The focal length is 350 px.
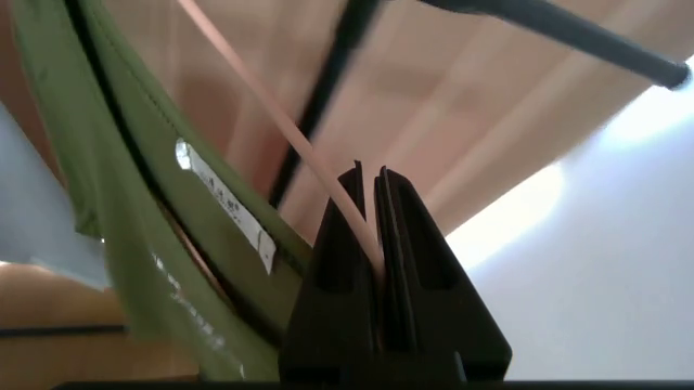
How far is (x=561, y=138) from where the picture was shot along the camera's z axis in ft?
2.552

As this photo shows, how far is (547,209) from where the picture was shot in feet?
2.612

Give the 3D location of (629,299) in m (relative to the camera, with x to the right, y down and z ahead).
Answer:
(0.536, 0.198, 0.658)

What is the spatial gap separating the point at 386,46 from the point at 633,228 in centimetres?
57.6

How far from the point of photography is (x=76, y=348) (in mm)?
851

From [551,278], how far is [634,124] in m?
0.358

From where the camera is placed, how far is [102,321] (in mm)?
900

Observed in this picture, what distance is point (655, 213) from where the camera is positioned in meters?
0.631

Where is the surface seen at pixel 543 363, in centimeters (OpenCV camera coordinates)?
(44.5, 38.1, 78.6)

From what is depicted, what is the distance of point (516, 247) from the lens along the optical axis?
33.75 inches

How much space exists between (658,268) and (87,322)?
1.274 m

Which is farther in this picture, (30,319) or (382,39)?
(30,319)

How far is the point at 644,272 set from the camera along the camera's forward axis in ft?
2.104

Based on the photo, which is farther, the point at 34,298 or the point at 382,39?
the point at 34,298

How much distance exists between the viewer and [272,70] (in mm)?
596

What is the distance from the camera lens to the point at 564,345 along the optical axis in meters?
0.752

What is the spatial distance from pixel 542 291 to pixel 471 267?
0.199 metres

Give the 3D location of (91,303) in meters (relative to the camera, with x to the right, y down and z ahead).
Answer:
(-0.675, 0.285, 0.907)

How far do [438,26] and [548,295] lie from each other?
0.625 meters

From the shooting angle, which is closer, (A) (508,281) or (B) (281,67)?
(B) (281,67)

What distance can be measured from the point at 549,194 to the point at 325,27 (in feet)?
2.003
